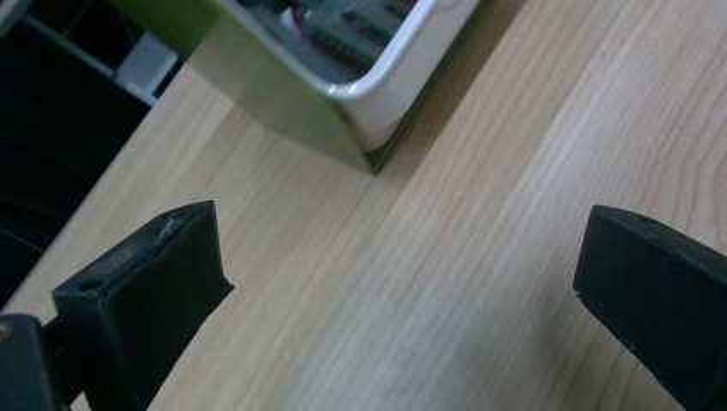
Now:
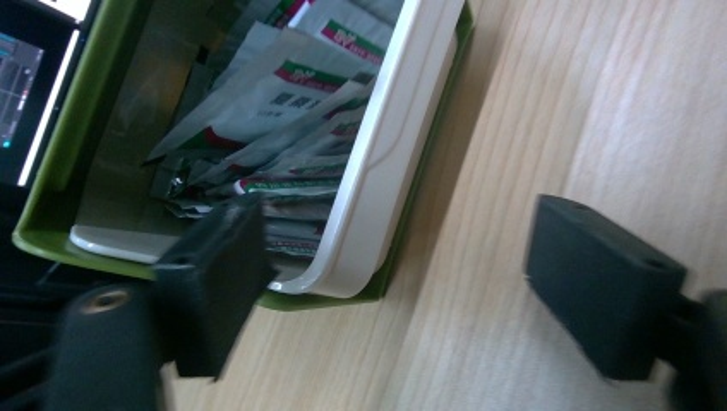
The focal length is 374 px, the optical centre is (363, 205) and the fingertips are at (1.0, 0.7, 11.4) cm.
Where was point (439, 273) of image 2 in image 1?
[439, 155]
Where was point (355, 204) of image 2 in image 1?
[419, 34]
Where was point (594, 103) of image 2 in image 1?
[606, 36]
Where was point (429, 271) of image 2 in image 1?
[429, 154]
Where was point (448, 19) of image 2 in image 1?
out of view
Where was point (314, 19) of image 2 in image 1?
out of view
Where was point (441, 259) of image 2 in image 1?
[443, 145]
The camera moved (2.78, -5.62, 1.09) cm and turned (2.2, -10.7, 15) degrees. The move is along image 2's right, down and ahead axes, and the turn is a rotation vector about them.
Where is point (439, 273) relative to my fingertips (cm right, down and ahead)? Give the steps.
Same point in image 1: (439, 155)
Lens distortion: small
Corrected for the turn = (439, 155) rotated by (-2.2, 10.7, -15) degrees = (499, 139)
Parallax in y = 139 - 273 = -134 px
Pixels from centre = 139 - 205 = -66 px
Depth = (focal length * move down - pixels from centre * move ahead) / parallax = (374 * (-5.62) - (-66) * 1.09) / (-134) = (-2101.88 - (-71.94)) / (-134) = -2029.94 / (-134) = 15.1 cm
Right of the camera = (x - centre x) * depth / focal length = (439 - 363) * 15.1 / 374 = 3.1 cm
Down from the camera = (y - centre y) * depth / focal length = (273 - 205) * 15.1 / 374 = 2.7 cm
From the fingertips = (right, down, depth) - fingertips = (3.1, 2.7, 15.1) - (1.0, 0.7, 11.4) = (2.1, 2.0, 3.7) cm
Between the fingers? no
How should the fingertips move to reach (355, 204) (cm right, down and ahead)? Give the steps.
Same point in image 1: (419, 34)
Lens distortion: small
Corrected for the turn = (419, 34) rotated by (-2.2, 10.7, -15) degrees = (445, 27)
Parallax in y = 27 - 204 = -177 px
Pixels from centre = 27 - 205 = -178 px
Depth = (focal length * move down - pixels from centre * move ahead) / parallax = (374 * (-5.62) - (-178) * 1.09) / (-177) = (-2101.88 - (-194.02)) / (-177) = -1907.86 / (-177) = 10.8 cm
Right of the camera = (x - centre x) * depth / focal length = (355 - 363) * 10.8 / 374 = -0.2 cm
Down from the camera = (y - centre y) * depth / focal length = (204 - 205) * 10.8 / 374 = 0.0 cm
From the fingertips = (right, down, depth) - fingertips = (-0.2, 0.0, 10.8) - (1.0, 0.7, 11.4) = (-1.2, -0.7, -0.6) cm
Between the fingers? yes
